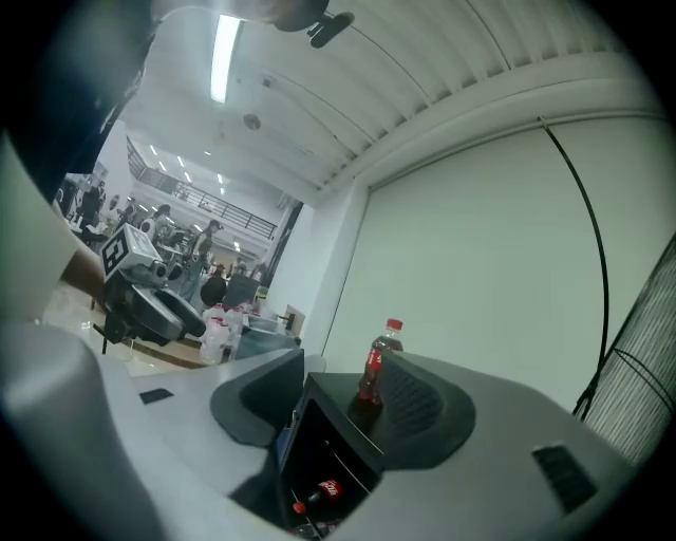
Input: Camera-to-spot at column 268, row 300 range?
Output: 9.8ft.
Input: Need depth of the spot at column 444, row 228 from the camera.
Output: 2.9ft.
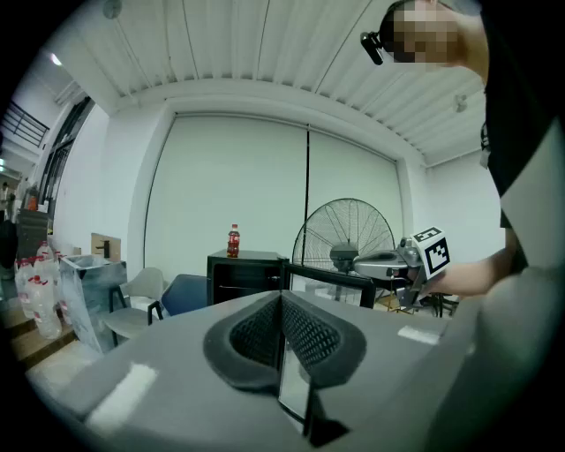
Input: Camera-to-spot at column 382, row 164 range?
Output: 5.9ft.
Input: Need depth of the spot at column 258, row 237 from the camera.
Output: 4.3ft.
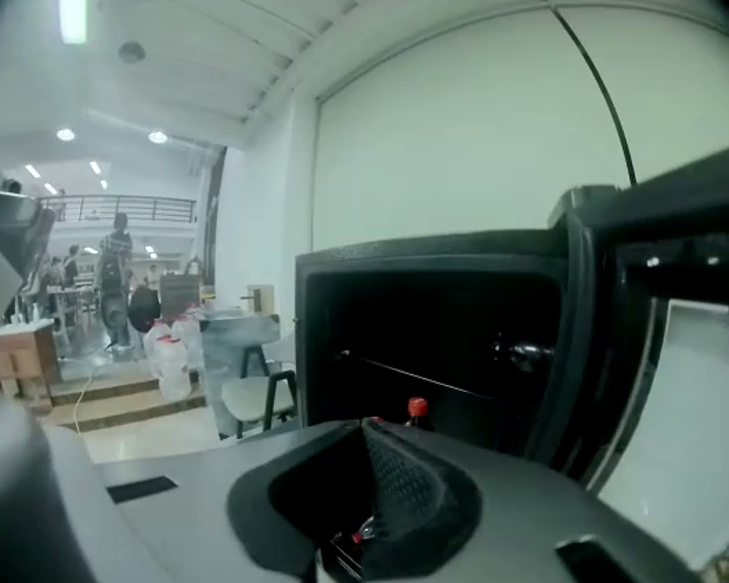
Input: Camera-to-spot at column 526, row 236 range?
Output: 0.4ft.
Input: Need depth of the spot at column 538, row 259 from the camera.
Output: 0.4ft.
